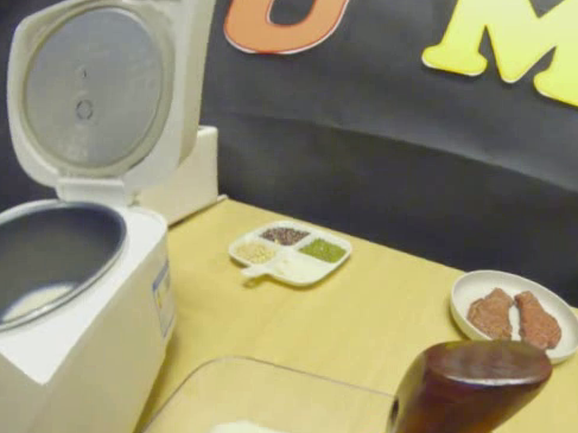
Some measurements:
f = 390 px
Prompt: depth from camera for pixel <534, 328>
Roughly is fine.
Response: 404 millimetres

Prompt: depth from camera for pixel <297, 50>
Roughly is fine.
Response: 709 millimetres

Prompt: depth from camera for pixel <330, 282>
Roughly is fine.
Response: 517 millimetres

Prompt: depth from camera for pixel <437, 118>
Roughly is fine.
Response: 631 millimetres

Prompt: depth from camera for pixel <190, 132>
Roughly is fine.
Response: 305 millimetres

